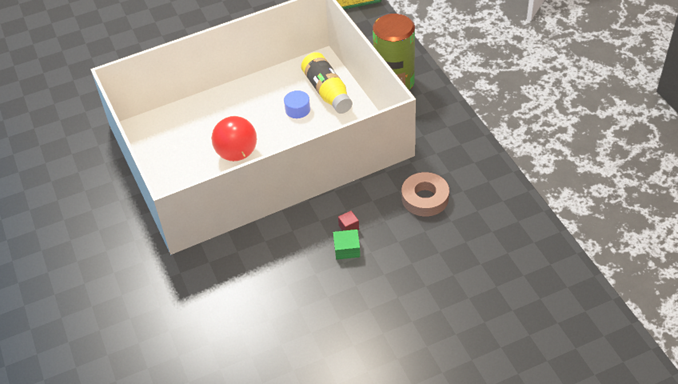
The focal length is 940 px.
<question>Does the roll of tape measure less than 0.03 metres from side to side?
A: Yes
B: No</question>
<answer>B</answer>
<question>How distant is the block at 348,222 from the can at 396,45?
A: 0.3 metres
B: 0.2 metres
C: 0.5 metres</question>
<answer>A</answer>
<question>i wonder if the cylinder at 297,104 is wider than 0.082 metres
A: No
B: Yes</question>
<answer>A</answer>
